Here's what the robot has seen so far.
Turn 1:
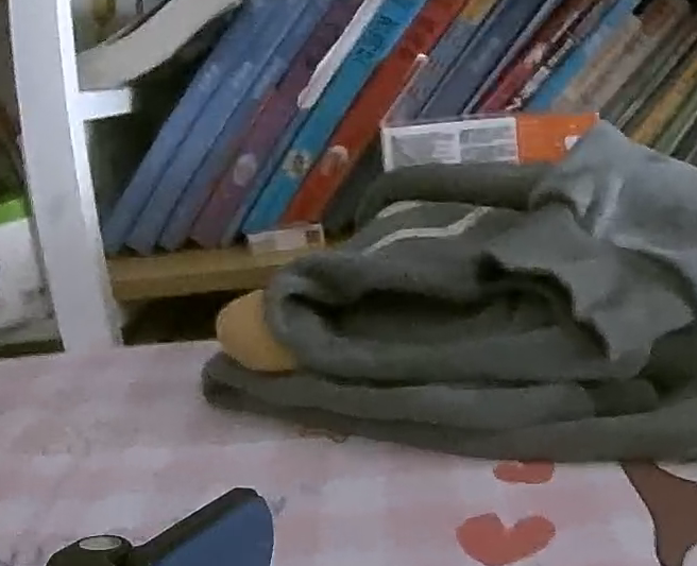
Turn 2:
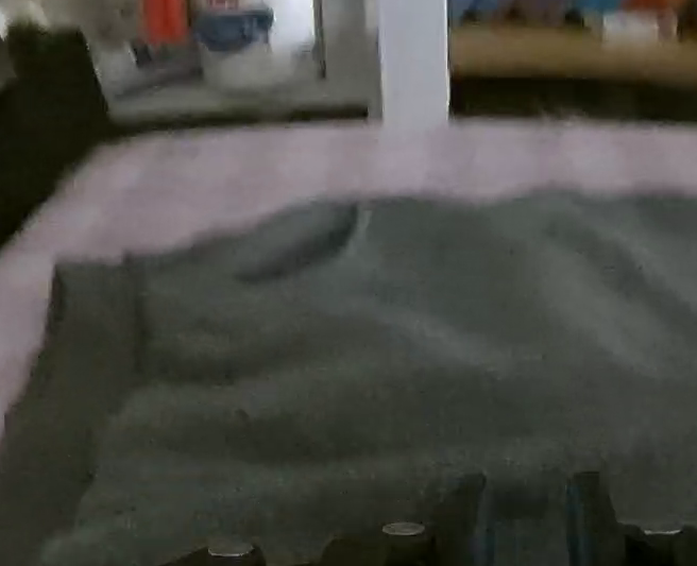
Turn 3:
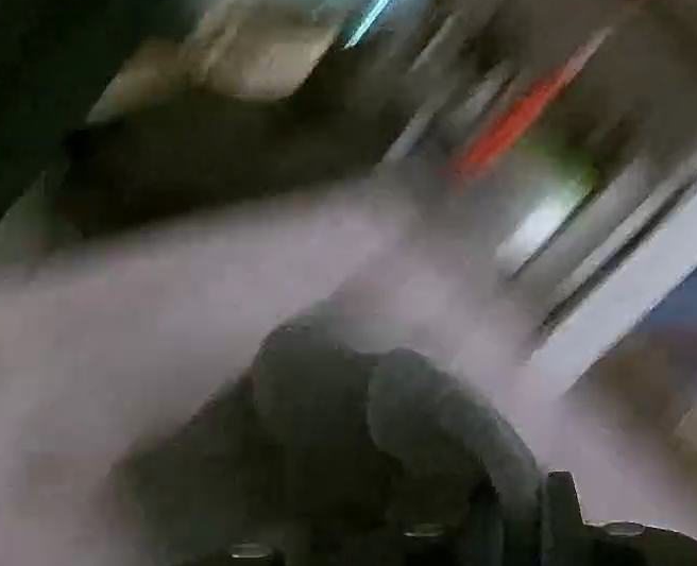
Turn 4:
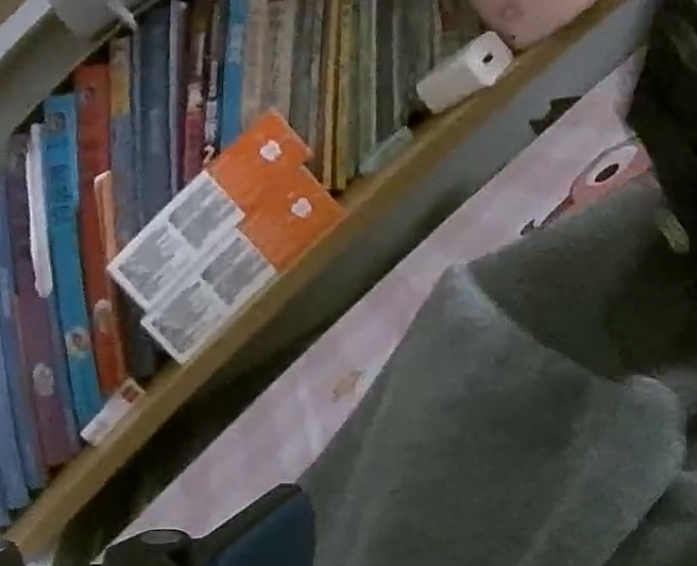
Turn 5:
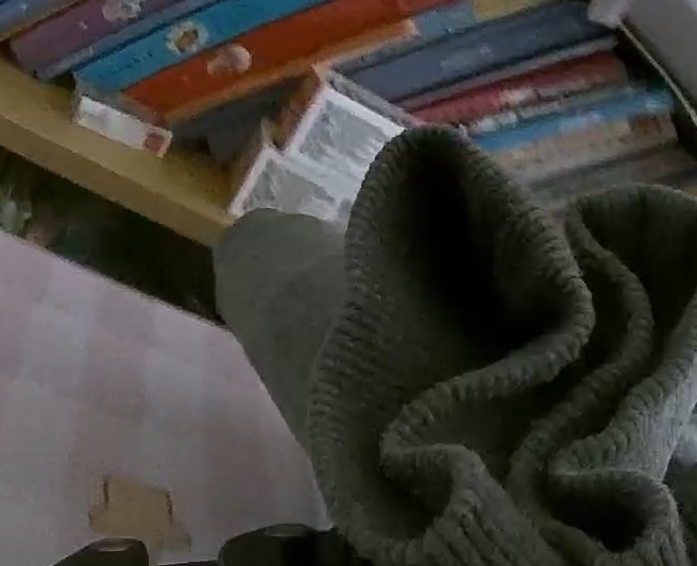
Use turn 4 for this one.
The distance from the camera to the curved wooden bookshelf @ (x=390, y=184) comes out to 50 centimeters.
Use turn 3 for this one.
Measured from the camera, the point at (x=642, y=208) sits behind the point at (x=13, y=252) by 28 centimeters.
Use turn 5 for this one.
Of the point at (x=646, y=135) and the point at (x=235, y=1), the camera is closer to the point at (x=235, y=1).
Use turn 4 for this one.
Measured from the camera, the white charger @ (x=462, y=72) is 49 centimeters away.
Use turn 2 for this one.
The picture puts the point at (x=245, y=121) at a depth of 54 centimeters.
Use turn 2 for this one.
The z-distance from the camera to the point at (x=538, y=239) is 29 centimeters.
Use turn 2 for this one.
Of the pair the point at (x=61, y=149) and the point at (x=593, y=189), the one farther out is the point at (x=61, y=149).
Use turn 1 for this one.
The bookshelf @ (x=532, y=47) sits 54 centimeters from the camera.
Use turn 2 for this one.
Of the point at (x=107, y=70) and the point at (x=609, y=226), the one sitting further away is the point at (x=107, y=70).
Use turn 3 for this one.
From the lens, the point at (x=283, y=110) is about 45 centimeters away.
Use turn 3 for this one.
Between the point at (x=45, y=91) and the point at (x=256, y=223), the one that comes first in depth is the point at (x=45, y=91).
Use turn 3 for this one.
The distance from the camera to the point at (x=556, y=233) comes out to 66 centimeters.
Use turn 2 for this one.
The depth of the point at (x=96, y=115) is 50 centimeters.
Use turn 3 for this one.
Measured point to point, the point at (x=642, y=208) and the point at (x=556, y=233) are 8 centimeters apart.
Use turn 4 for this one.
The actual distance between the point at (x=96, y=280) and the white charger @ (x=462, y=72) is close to 29 centimeters.
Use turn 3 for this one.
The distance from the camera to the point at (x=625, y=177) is 63 centimeters.
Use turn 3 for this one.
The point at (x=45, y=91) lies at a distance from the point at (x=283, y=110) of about 16 centimeters.
